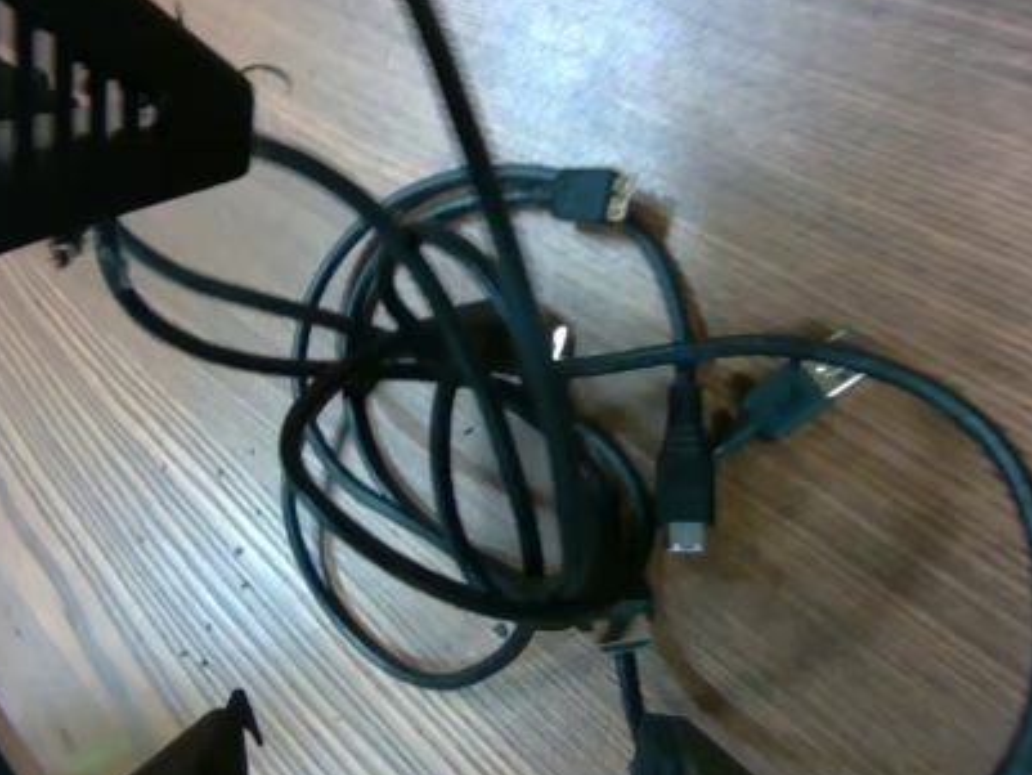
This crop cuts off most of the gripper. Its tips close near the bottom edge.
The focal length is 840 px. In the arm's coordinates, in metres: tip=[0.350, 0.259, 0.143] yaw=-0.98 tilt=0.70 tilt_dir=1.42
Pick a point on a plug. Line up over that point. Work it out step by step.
Plug: at (685, 475)
Spot straight below the gripper: (754, 590)
Gap right in the image ~ -0.014 m
Gap up in the image ~ 0.031 m
Image right, in the arm's axes = (cos(yaw), sin(yaw)) = (cos(-0.98), sin(-0.98)) = (0.557, -0.830)
Image up, in the arm's axes = (-sin(yaw), cos(yaw)) = (0.830, 0.557)
Move = gap right * image right + gap up * image up = -0.014 * (0.557, -0.830) + 0.031 * (0.830, 0.557) = (0.018, 0.029) m
New position = tip + move = (0.350, 0.259) + (0.018, 0.029) = (0.368, 0.288) m
Length of the move = sqrt(0.018**2 + 0.029**2) = 0.034 m
Lined up to begin with (within 0.02 m)? 0.034 >= 0.02, so no
